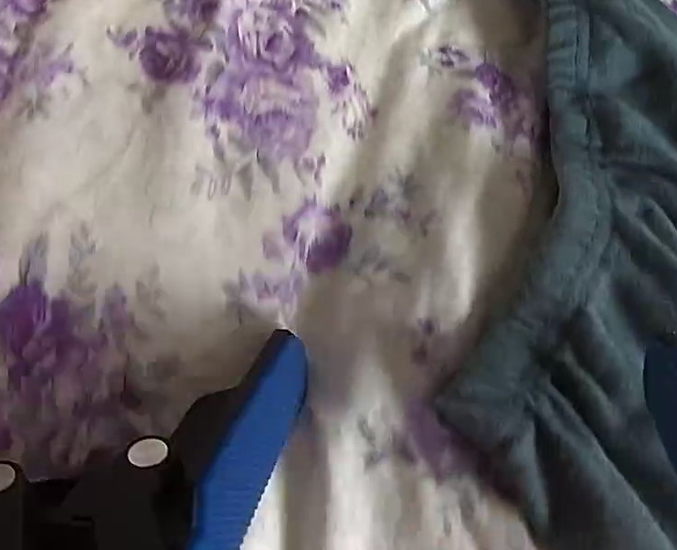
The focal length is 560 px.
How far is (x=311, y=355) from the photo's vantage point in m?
0.11

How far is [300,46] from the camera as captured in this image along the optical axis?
0.481ft

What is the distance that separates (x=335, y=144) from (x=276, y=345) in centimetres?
5.7

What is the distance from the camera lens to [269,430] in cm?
9.5

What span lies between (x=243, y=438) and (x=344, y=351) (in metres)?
0.04

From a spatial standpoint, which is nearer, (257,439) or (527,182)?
(257,439)

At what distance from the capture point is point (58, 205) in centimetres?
10.2

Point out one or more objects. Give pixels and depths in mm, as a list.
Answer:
- teal pants (671, 242): 137 mm

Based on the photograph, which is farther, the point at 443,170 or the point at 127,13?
the point at 443,170

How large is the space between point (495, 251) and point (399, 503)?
2.69 inches

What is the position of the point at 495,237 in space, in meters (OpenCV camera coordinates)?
(0.041, -0.009, 0.141)

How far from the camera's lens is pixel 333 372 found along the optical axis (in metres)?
0.11

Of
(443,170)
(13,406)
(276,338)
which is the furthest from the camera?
(443,170)

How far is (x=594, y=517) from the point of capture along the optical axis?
0.342 ft

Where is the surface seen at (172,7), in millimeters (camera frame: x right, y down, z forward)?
(-47, -66, 131)

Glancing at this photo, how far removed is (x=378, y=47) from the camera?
15.8 centimetres

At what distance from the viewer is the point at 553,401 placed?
11.7cm

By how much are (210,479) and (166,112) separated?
0.260ft
